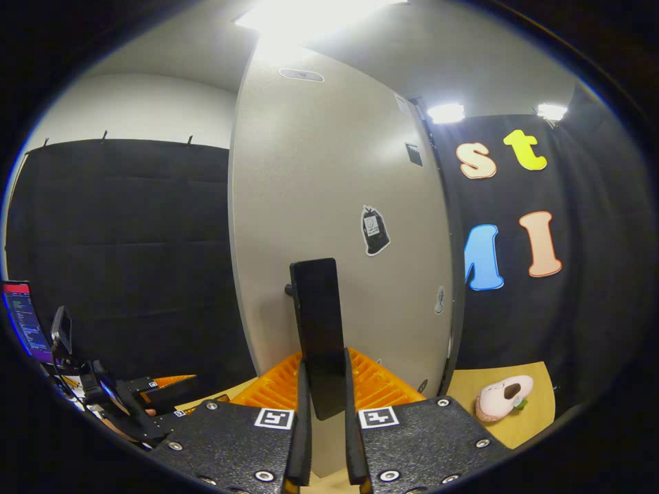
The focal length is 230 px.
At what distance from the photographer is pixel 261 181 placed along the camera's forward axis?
0.451 ft

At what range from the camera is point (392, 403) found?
0.246ft

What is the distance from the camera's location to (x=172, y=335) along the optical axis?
1.982ft

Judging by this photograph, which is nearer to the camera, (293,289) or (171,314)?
(293,289)

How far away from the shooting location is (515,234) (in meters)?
0.643

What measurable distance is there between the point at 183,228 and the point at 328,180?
0.746 meters

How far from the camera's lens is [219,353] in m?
0.712

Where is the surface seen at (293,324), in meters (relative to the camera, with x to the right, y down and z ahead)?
(-0.025, 0.061, 0.141)

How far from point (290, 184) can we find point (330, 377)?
158mm

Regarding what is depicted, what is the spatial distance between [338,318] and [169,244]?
2.566ft

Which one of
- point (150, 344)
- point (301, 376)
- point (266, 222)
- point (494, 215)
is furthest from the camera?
point (494, 215)

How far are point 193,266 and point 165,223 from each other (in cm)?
21.6

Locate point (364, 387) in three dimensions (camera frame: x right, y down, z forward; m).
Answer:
(0.018, 0.083, 0.091)

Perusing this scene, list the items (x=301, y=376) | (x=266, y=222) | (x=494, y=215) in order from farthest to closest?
(x=494, y=215)
(x=266, y=222)
(x=301, y=376)

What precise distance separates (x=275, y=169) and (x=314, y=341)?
0.134 metres

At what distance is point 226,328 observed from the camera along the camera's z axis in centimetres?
75.4

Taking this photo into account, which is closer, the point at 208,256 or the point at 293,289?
the point at 293,289

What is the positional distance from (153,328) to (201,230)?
1.555 ft

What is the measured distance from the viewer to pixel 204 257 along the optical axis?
2.416ft

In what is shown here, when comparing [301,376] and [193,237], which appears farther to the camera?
[193,237]

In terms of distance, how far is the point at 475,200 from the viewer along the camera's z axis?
722 millimetres

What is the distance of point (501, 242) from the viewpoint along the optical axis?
66.9 cm

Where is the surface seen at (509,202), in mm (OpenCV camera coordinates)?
(730, -213, 656)
